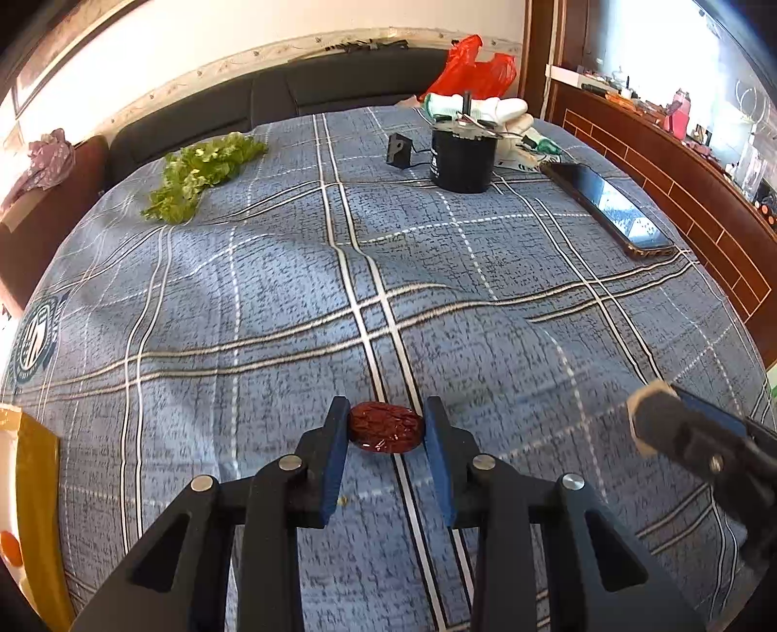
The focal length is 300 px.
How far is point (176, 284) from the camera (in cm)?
17.4
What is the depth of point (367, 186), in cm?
21.8
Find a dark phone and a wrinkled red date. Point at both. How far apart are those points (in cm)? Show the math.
Dark phone: pixel (607, 207), depth ≈ 20.6 cm
Wrinkled red date: pixel (385, 428), depth ≈ 10.7 cm
Difference across the image ≈ 25.5 cm
Depth difference = 20.6 - 10.7 = 9.9 cm
Distance = √(difference across the image² + depth difference²) = √(25.5² + 9.9²) = 27.4 cm
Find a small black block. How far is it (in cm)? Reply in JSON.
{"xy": [398, 149], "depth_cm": 23.7}
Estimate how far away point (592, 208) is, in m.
0.21
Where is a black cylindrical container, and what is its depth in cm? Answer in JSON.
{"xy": [462, 161], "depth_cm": 20.8}
